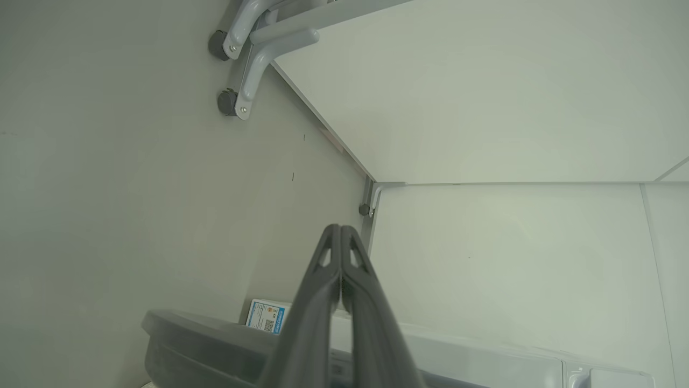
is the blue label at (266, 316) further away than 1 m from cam no
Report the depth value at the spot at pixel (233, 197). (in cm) Around 68.2 cm.
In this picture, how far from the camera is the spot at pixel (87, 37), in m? About 0.415 m from the camera.
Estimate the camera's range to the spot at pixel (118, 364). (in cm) Roughly 42.4 cm.
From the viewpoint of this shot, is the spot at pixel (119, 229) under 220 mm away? no
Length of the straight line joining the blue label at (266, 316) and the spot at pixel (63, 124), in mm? Around 525 mm.
